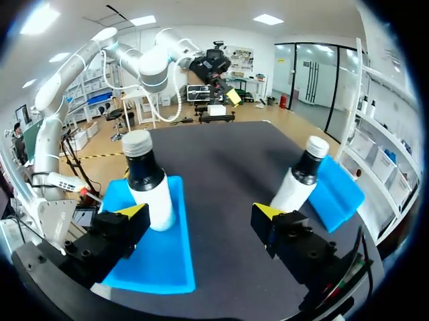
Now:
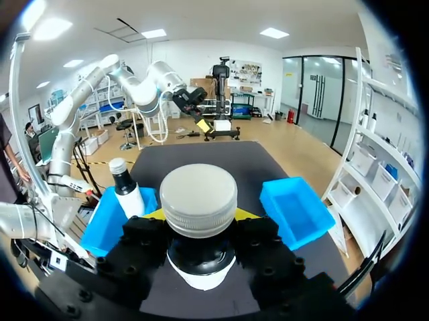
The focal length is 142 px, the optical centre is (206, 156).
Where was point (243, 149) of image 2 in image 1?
[255, 129]
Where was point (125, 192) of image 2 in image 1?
[147, 187]
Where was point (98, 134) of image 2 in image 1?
[87, 126]
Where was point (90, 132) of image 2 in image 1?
[79, 126]
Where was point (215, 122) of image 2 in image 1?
[209, 107]
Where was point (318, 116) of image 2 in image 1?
[311, 101]
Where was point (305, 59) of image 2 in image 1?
[298, 46]
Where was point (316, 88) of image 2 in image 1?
[310, 74]
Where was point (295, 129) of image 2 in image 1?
[288, 114]
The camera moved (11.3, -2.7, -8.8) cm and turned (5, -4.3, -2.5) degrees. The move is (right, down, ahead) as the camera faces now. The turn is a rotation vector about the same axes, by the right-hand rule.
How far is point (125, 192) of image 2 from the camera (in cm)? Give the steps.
Same point in image 1: (147, 187)
Lens distortion: too large to triangulate
Estimated depth ≈ 27.3 cm
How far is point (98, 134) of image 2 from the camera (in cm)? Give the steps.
Same point in image 1: (87, 126)
Lens distortion: too large to triangulate
Estimated depth ≈ 252.7 cm
